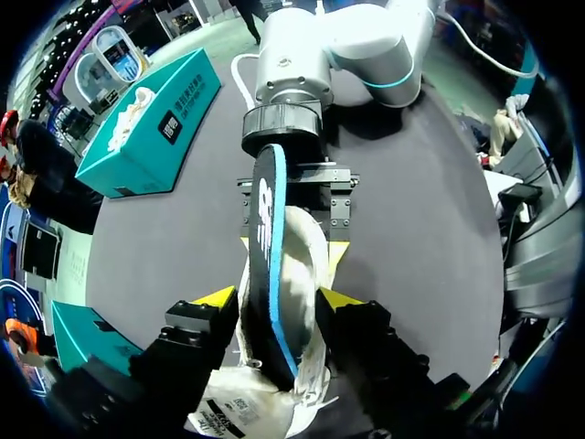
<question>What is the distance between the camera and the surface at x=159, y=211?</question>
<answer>31.9 cm</answer>
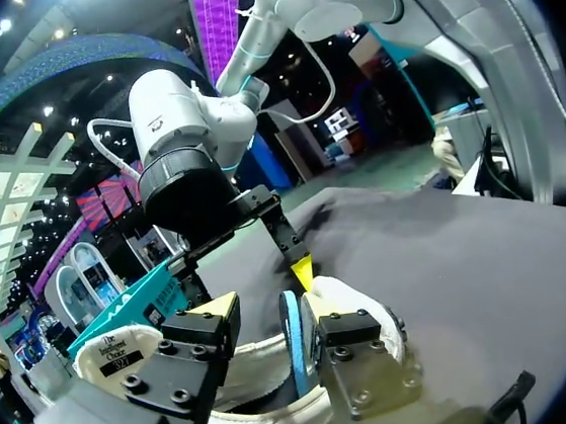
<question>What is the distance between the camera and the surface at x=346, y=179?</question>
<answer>403.2 cm</answer>
